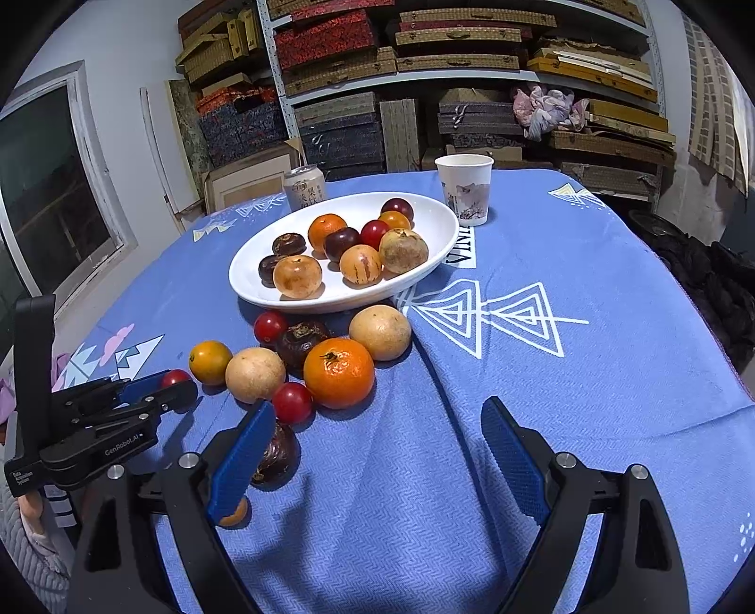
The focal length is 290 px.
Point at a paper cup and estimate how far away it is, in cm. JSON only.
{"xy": [465, 173], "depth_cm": 29.1}
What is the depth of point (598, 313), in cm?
19.4
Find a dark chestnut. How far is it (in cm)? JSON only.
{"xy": [295, 344], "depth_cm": 20.1}
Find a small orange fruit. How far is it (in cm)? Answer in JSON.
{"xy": [339, 367], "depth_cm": 16.3}
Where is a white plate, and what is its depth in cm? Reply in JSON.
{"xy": [436, 222], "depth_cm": 31.4}
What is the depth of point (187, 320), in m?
0.296
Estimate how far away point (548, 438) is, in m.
0.135
